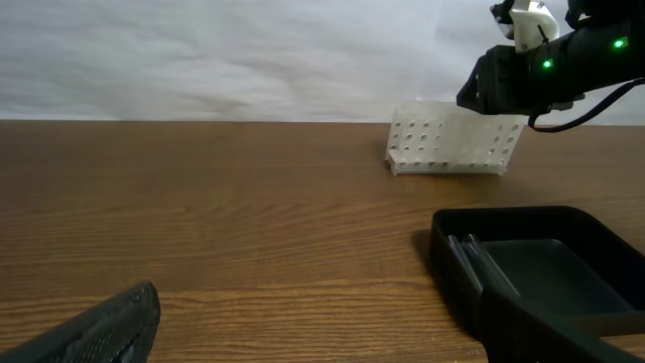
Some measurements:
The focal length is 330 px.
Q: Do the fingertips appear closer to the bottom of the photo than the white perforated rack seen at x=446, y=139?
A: yes
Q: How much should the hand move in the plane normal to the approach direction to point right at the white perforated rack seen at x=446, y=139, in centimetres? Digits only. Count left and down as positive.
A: [-17.4, 7.6]
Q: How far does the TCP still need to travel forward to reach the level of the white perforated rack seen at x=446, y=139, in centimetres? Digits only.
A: 37.4
